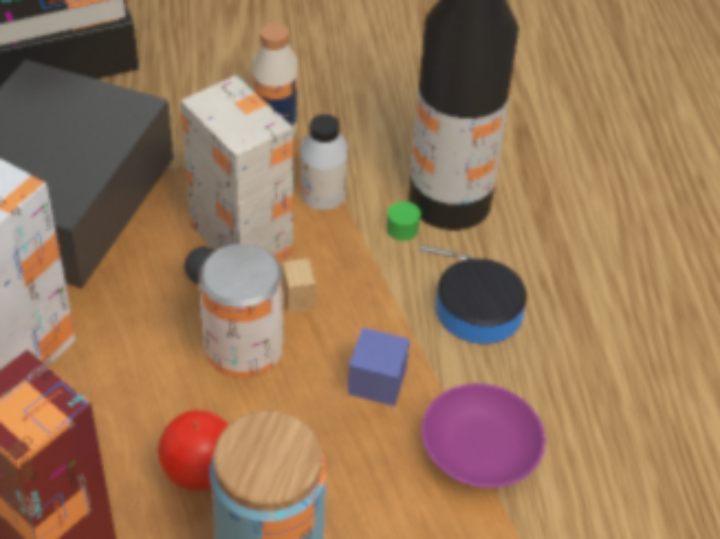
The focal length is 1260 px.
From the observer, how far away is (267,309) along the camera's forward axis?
43.86 inches

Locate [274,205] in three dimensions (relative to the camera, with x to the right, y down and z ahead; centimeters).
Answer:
(-8.3, -6.2, 120.9)

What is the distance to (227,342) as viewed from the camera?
1136 millimetres

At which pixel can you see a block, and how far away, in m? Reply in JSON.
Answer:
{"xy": [298, 284], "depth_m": 1.203}

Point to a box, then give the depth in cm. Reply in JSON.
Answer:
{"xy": [238, 168], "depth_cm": 113.9}

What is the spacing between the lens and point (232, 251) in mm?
1133

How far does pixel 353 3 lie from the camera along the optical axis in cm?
156.6

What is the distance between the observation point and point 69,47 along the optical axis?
4.599 ft

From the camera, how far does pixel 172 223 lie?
1.303 m

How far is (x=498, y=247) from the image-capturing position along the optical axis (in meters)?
1.300

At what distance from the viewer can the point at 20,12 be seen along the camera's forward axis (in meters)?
1.367

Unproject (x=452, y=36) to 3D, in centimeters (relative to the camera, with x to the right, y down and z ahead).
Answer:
(8.4, -21.2, 113.7)

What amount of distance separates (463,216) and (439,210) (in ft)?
0.086

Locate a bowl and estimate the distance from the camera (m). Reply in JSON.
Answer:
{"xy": [483, 434], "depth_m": 1.144}
